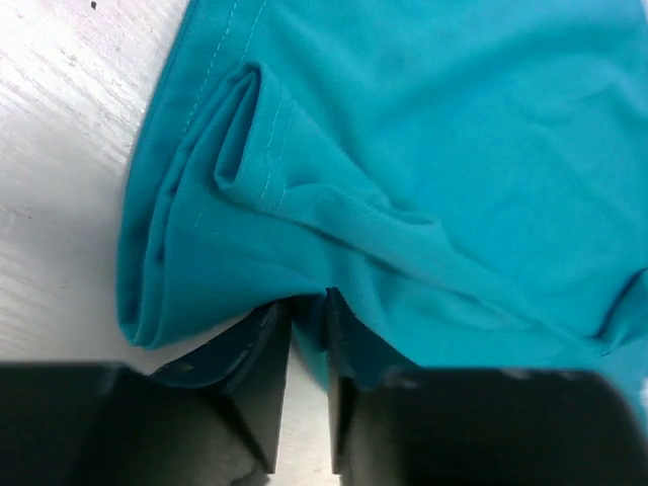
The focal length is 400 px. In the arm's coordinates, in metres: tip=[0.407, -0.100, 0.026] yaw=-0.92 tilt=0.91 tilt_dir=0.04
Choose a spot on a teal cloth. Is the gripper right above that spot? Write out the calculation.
Teal cloth: at (435, 159)
Where the gripper would land: (308, 293)
Error right in the picture ≈ 0.073 m
Error up in the picture ≈ 0.051 m
Picture right, in the arm's axes = (cos(yaw), sin(yaw)) = (cos(-0.92), sin(-0.92)) = (0.606, -0.796)
Picture up, in the arm's axes = (-sin(yaw), cos(yaw)) = (0.796, 0.606)
Move = error right × picture right + error up × picture up = 0.073 × (0.606, -0.796) + 0.051 × (0.796, 0.606) = (0.085, -0.027) m
New position = tip + move = (0.407, -0.100) + (0.085, -0.027) = (0.492, -0.127) m
Length of the move = √(0.085² + (-0.027)²) = 0.089 m
Lined up (within 0.02 m)? 0.089 ≥ 0.02, so no
